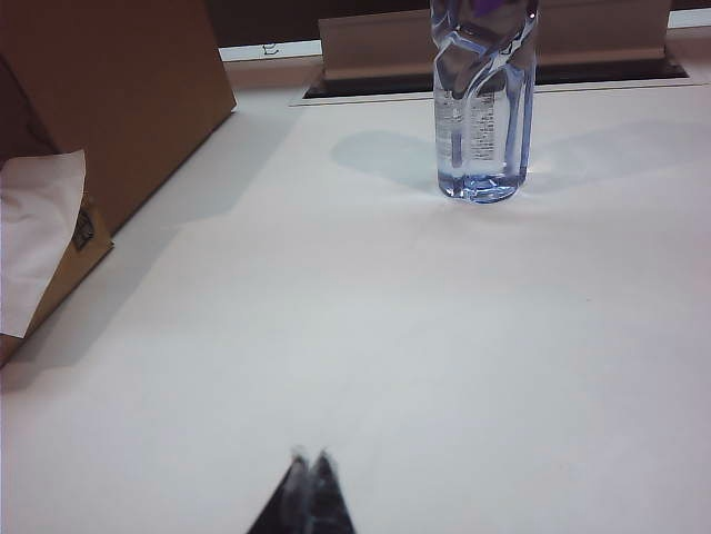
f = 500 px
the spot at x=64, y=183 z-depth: 31.9 cm
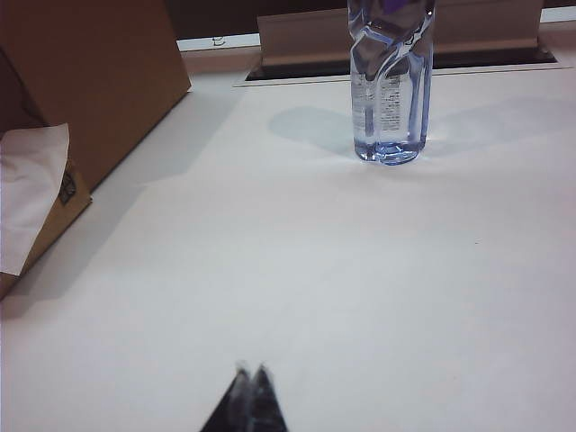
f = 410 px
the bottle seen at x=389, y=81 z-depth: 30.6 cm
